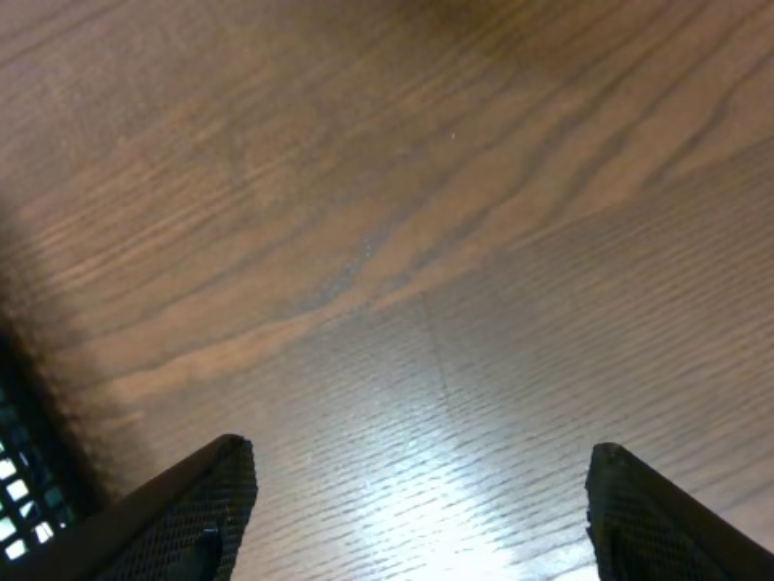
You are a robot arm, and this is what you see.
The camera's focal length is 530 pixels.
[INFO] fingers to the black basket located at (0,491) forward along the gripper's axis: 11.0 centimetres
[INFO] shift to point the gripper at the black basket located at (0,491): Left: 19.9 centimetres; down: 11.9 centimetres
